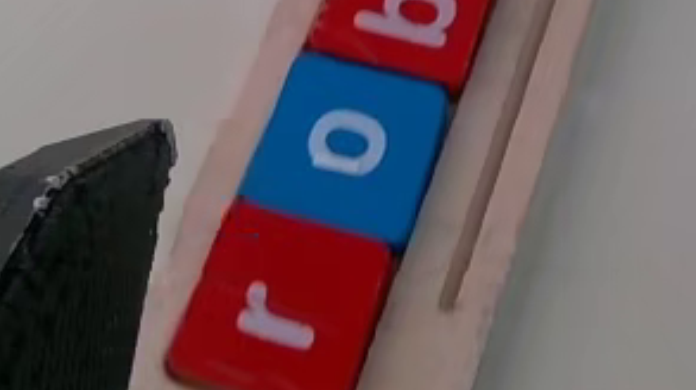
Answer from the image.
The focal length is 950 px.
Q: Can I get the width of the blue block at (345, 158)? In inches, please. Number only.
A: 1.2
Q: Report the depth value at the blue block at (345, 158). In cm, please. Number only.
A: 17.0
